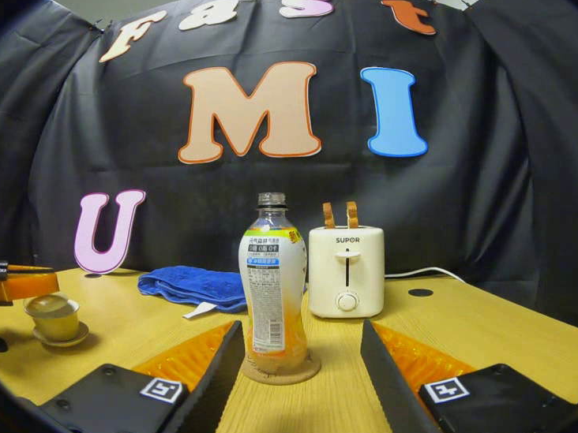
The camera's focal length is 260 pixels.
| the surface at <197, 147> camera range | 65 cm |
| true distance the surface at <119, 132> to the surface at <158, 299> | 64 cm |
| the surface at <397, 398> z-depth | 7 cm |
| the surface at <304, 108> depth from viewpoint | 63 cm |
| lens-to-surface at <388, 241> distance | 64 cm |
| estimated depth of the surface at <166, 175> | 69 cm |
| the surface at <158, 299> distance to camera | 49 cm |
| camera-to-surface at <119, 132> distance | 69 cm |
